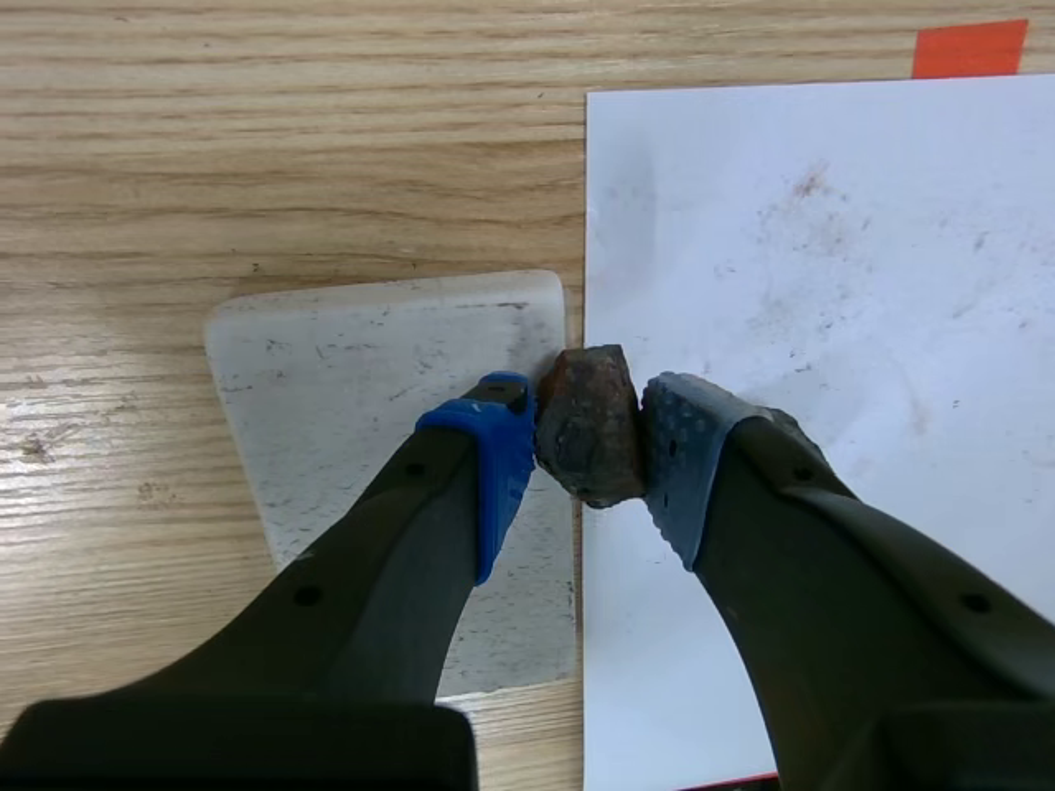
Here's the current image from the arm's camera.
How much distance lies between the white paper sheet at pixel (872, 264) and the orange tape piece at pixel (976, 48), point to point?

Measured in 3D, the distance from the white paper sheet at pixel (872, 264) to the orange tape piece at pixel (976, 48) is 40 millimetres.

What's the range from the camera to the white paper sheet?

The z-distance from the camera to the white paper sheet is 131 millimetres.

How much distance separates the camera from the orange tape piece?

As far as I can tell, the orange tape piece is 114 millimetres from the camera.

